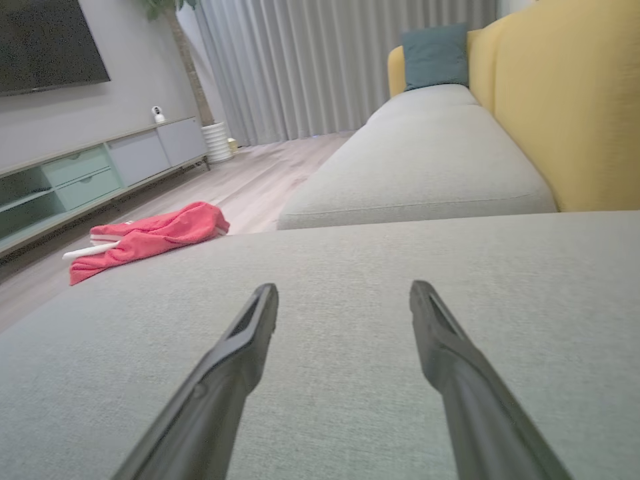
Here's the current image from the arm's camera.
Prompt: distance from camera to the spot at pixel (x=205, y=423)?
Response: Around 6.3 centimeters

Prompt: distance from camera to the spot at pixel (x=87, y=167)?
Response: Around 218.2 centimeters

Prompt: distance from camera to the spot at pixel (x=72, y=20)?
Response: Around 241.4 centimeters

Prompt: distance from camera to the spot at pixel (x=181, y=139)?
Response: Around 295.9 centimeters

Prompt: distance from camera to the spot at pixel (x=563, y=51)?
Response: Around 57.9 centimeters

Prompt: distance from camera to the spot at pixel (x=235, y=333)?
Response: Around 8.9 centimeters

